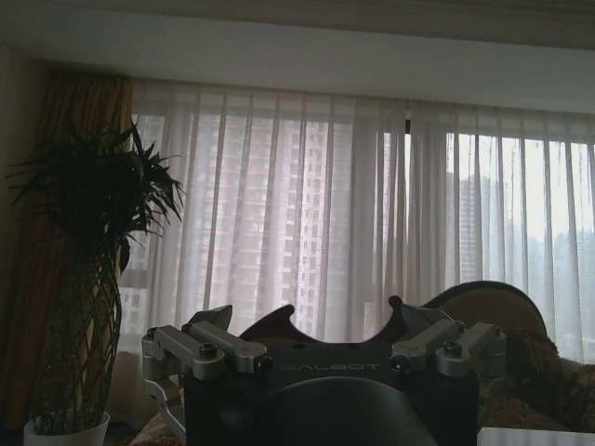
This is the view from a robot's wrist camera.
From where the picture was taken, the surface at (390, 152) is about 8.6 ft away.
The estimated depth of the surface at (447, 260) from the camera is 8.4 ft.
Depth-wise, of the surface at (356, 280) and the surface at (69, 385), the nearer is the surface at (69, 385).
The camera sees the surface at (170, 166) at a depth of 8.2 ft.
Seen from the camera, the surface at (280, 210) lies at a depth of 8.3 ft.
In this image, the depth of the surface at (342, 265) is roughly 8.2 ft.
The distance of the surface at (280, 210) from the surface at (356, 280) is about 2.3 ft.
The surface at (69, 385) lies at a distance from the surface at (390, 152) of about 8.0 ft.
